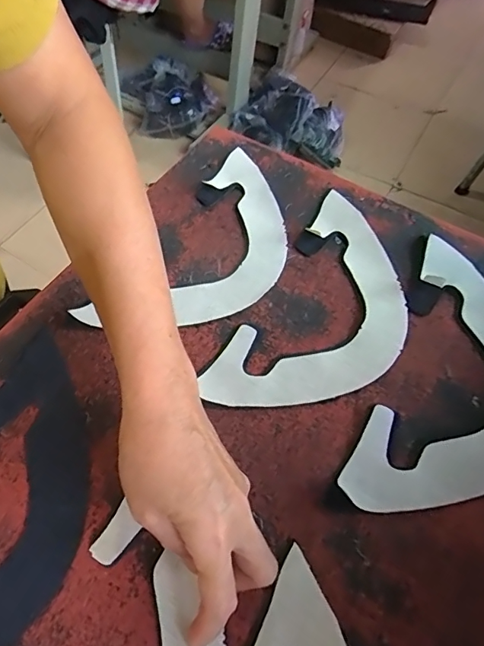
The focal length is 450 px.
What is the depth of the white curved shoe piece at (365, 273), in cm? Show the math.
Opposite edges: (348, 200), (208, 402)
True span ≈ 20.6 cm
Span in pixels = √((348 - 208)² + (402 - 200)²) = 246 px
Depth = focal length × true span / span in pixels = 450 × 20.6 / 246 = 37.7 cm
